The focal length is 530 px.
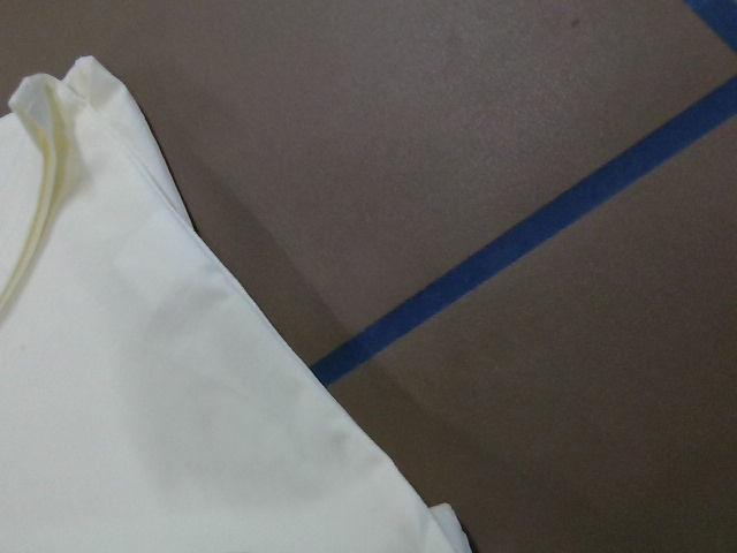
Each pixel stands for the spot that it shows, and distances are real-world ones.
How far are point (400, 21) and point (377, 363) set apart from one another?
0.131 metres

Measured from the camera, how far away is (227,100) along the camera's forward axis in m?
0.229

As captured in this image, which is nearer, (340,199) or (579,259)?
(579,259)

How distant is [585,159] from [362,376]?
0.107m

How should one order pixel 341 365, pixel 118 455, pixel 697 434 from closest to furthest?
1. pixel 697 434
2. pixel 341 365
3. pixel 118 455

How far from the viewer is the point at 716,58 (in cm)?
16.7

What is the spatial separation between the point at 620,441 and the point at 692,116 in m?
0.104

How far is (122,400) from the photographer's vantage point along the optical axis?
0.221 m

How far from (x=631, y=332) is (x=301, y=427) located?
0.116 metres

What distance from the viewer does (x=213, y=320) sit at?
21.1 cm

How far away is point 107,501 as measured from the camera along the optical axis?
8.58 inches

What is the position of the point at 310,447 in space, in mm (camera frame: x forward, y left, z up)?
(191, 21, -62)

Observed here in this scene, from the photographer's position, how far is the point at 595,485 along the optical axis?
16.4 centimetres

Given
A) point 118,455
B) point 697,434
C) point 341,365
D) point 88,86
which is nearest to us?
point 697,434

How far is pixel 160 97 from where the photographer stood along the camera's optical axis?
24.2 centimetres

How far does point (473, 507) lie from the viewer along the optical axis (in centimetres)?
17.5

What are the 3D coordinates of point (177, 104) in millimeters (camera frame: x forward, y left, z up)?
(238, 86, 76)

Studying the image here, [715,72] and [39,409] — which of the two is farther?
[39,409]

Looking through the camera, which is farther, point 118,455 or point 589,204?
point 118,455

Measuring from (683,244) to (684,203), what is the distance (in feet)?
0.043

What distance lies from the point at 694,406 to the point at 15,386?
0.896 feet

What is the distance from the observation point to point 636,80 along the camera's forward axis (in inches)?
6.85

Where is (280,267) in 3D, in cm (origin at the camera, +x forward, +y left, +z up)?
(21.0, 3.5, 0.3)
